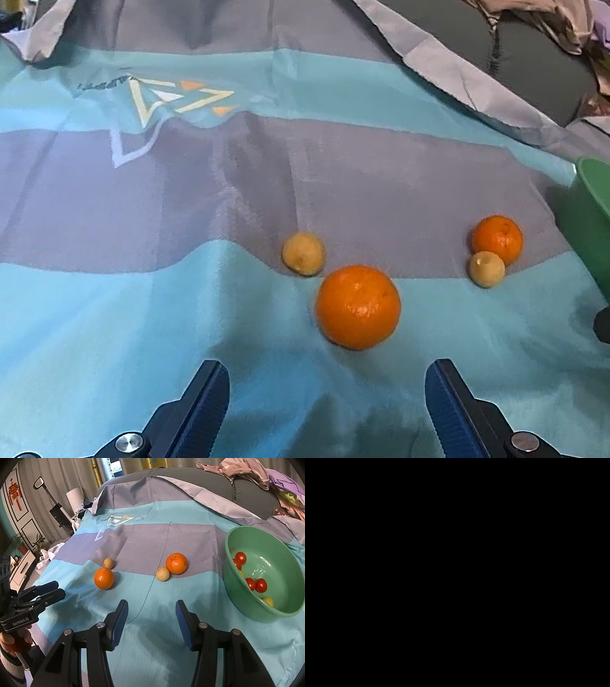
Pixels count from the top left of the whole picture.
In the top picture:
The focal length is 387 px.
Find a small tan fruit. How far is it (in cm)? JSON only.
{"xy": [304, 253], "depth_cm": 23.0}
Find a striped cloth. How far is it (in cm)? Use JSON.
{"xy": [20, 225], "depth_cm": 20.4}
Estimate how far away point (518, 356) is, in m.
0.234
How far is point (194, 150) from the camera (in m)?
0.273
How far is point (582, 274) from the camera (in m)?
0.272
